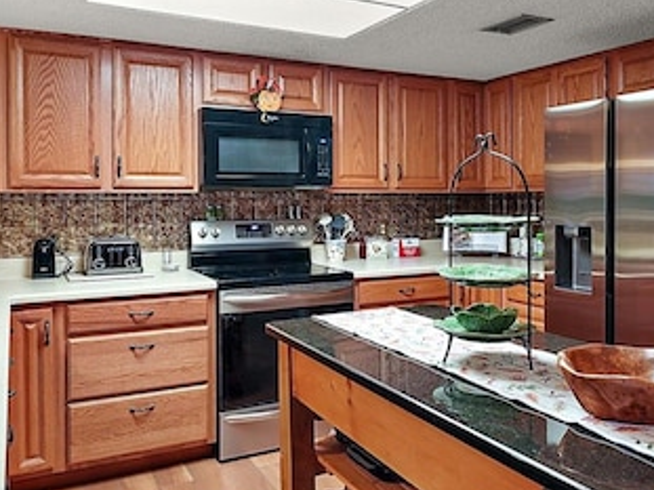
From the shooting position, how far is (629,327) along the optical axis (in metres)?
2.76

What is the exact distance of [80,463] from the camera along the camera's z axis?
3.10 m

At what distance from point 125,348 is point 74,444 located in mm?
462

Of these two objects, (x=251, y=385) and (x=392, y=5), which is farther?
(x=251, y=385)

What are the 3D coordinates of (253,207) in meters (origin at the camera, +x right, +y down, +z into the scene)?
(-0.44, -0.24, 3.99)

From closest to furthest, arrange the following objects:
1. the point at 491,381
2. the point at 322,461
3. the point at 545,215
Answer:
the point at 491,381
the point at 322,461
the point at 545,215

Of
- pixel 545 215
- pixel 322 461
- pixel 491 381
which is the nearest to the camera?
pixel 491 381

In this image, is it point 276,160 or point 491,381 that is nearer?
point 491,381

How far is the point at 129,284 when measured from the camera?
3.17 metres

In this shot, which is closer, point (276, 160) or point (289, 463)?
point (289, 463)

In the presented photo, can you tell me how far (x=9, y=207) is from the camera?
346cm

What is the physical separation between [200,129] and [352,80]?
0.99m

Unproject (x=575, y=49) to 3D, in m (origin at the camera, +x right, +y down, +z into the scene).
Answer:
(1.33, -1.05, 3.38)

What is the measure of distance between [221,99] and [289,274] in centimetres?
102

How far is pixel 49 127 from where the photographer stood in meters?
3.21

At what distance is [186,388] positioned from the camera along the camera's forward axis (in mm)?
3254

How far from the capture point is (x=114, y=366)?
123 inches

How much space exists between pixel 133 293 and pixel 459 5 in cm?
193

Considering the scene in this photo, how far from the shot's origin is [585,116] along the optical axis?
2.92 metres

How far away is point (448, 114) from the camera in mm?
4245

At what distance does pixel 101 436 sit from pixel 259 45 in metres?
2.02

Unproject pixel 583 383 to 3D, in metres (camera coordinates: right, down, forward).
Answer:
(0.47, 0.25, 1.20)

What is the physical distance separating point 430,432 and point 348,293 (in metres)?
2.17
